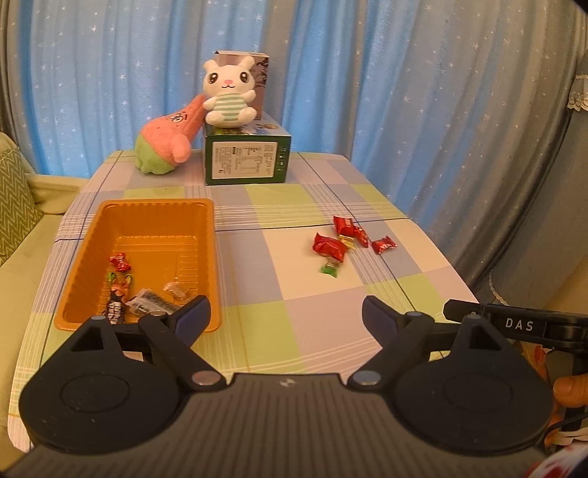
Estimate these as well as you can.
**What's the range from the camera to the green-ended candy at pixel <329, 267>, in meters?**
0.475 m

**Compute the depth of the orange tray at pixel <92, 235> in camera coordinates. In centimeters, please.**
35.8 cm

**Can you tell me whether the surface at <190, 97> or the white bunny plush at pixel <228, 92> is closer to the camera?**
the white bunny plush at pixel <228, 92>

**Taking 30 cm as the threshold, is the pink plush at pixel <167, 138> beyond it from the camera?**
yes

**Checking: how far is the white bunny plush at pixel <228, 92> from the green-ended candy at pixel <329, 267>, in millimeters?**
450 mm

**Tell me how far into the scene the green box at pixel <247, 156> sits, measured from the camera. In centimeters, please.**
63.3 cm

